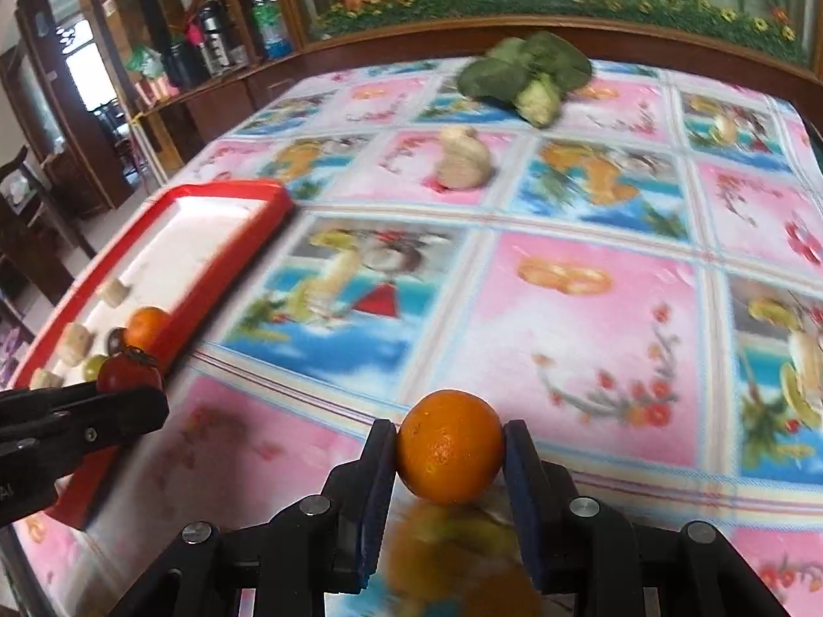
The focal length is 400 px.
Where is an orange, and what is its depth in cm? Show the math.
Position in the image: (449, 437)
Edge pixels: (450, 389), (450, 504)
Size in pixels = 504 − 389 = 115 px
Real size ≈ 3.3 cm
Distance from the camera = focal length × real size ÷ size in pixels = 400 × 3.3 ÷ 115 = 11.5 cm
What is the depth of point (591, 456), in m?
0.148
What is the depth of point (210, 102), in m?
1.216
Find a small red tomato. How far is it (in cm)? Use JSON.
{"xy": [132, 369], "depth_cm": 12.2}
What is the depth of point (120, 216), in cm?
236.3
